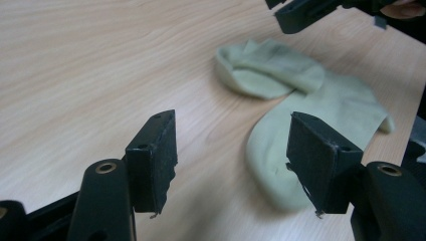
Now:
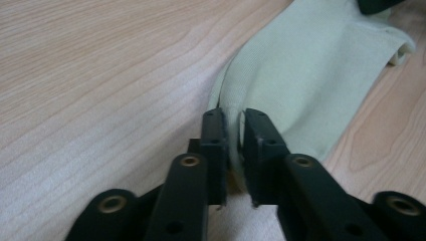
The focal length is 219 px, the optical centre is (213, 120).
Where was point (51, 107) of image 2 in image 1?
[58, 64]
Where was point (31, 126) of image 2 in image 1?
[45, 71]
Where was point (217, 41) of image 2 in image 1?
[168, 38]
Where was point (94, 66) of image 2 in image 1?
[87, 46]
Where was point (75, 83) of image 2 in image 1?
[74, 53]
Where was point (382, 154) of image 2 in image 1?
[274, 98]
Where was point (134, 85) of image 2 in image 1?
[111, 56]
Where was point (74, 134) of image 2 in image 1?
[72, 76]
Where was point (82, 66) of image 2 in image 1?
[79, 46]
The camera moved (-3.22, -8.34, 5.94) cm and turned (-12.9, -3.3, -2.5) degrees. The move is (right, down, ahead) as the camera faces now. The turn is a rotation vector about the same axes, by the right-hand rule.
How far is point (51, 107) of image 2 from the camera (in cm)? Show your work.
Same point in image 1: (58, 64)
Lens distortion: small
With the camera's turn undone = (58, 64) rotated by (12.9, 3.3, 2.5) degrees = (67, 4)
Disparity in y = 4 - 107 = -103 px
Pixels from centre = 4 - 120 = -116 px
Depth = (focal length * move down - pixels from centre * move ahead) / disparity = (219 * (-8.34) - (-116) * 5.94) / (-103) = (-1826.46 - (-689.04)) / (-103) = -1137.42 / (-103) = 11.0 cm
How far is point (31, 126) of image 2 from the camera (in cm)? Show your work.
Same point in image 1: (45, 71)
Lens distortion: small
With the camera's turn undone = (45, 71) rotated by (12.9, 3.3, 2.5) degrees = (55, 11)
Disparity in y = 11 - 126 = -115 px
Pixels from centre = 11 - 120 = -109 px
Depth = (focal length * move down - pixels from centre * move ahead) / disparity = (219 * (-8.34) - (-109) * 5.94) / (-115) = (-1826.46 - (-647.46)) / (-115) = -1179 / (-115) = 10.3 cm
